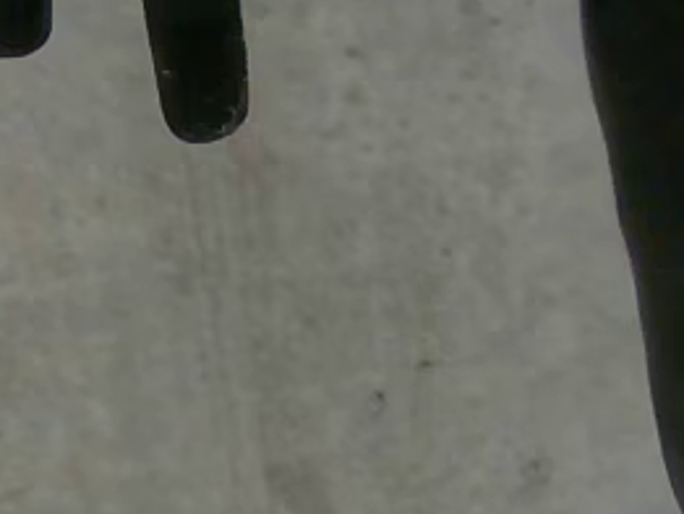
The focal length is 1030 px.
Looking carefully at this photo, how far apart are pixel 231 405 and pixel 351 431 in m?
0.088

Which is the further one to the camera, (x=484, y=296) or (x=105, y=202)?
(x=484, y=296)

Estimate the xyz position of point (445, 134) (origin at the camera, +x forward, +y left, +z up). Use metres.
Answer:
(0.723, -0.067, 0.081)

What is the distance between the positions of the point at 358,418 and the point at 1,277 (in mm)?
256

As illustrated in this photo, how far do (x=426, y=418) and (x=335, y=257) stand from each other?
5.18 inches

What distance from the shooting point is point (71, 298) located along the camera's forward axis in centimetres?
61.9

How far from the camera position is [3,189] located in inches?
23.76

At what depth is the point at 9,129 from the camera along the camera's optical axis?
0.606 m

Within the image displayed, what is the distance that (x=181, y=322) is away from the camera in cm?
64.7

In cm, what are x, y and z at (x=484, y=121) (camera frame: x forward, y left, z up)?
(73.6, -9.5, 9.1)

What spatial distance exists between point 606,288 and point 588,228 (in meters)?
0.047

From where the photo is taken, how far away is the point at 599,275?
0.774 m

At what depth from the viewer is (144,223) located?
0.639m

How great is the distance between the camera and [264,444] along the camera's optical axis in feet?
2.198

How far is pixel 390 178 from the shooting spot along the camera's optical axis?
0.707 metres

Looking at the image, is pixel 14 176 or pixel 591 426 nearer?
pixel 14 176

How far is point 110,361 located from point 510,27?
1.170 ft

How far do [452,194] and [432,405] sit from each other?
0.146 m

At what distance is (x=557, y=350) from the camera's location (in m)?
0.760

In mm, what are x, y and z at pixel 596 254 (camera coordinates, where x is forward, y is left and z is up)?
(773, -180, 0)
